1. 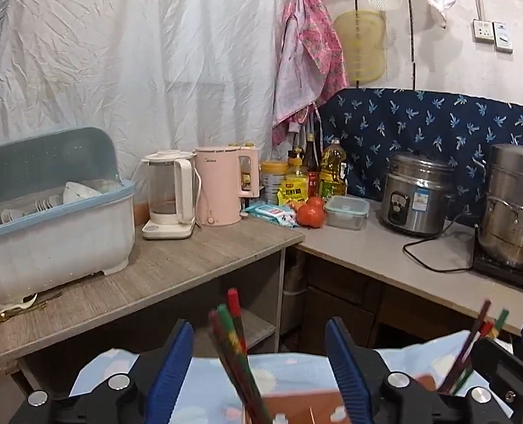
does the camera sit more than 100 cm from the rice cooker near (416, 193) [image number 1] no
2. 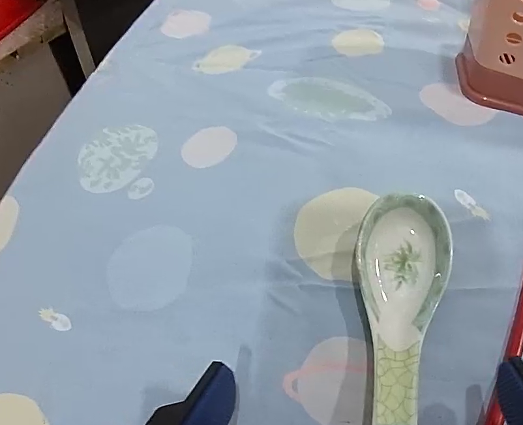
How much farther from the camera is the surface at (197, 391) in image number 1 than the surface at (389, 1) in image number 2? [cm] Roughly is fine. 7 cm
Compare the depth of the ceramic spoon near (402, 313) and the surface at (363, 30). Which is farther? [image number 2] the surface at (363, 30)
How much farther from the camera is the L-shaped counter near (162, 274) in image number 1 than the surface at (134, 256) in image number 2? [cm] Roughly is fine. 42 cm
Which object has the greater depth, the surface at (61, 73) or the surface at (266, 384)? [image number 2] the surface at (61, 73)
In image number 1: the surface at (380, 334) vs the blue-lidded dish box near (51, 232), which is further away the surface at (380, 334)
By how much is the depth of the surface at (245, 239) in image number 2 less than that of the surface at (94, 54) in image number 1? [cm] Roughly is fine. 46 cm
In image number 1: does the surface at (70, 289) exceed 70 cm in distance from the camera no
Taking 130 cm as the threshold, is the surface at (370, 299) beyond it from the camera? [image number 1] no
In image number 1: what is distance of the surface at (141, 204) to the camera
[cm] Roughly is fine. 87 cm
